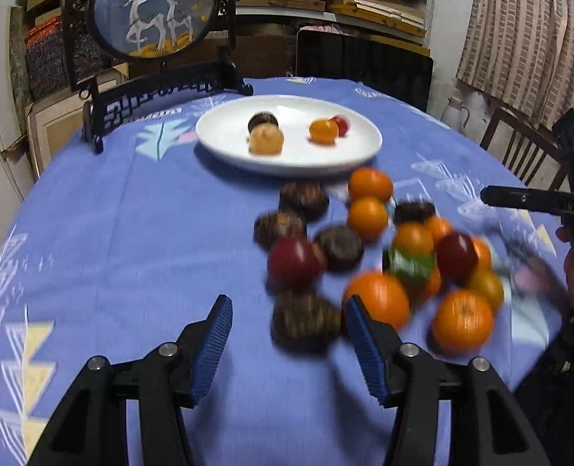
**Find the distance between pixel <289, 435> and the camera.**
Approximately 0.103 m

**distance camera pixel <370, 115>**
Approximately 0.488 m

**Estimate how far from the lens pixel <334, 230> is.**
Approximately 0.196 m

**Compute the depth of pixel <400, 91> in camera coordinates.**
Approximately 1.370 m

